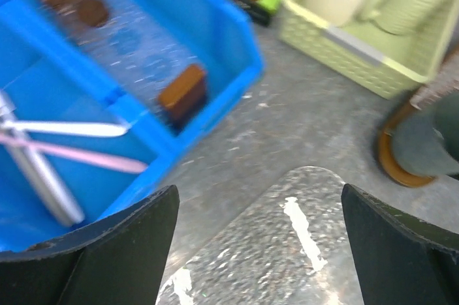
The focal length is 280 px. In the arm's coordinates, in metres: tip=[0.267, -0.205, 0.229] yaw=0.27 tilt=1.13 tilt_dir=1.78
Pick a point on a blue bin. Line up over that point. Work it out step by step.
Blue bin: at (58, 85)
Spot straight below the gripper: (237, 212)
Error right in the picture: about -0.228 m
Error up in the picture: about 0.155 m
Picture right, in the arm's axes = (cos(yaw), sin(yaw)) = (cos(0.27), sin(0.27)) = (0.964, 0.267)
Picture up, in the arm's axes = (-sin(yaw), cos(yaw)) = (-0.267, 0.964)
Move = error right * picture right + error up * picture up = -0.228 * (0.964, 0.267) + 0.155 * (-0.267, 0.964) = (-0.261, 0.089) m
Target = tip + move = (0.267, -0.205) + (-0.261, 0.089) = (0.006, -0.116) m
Distance to move = sqrt((-0.261)^2 + 0.089^2) = 0.276 m
Already lined up (within 0.02 m)? 0.276 >= 0.02, so no
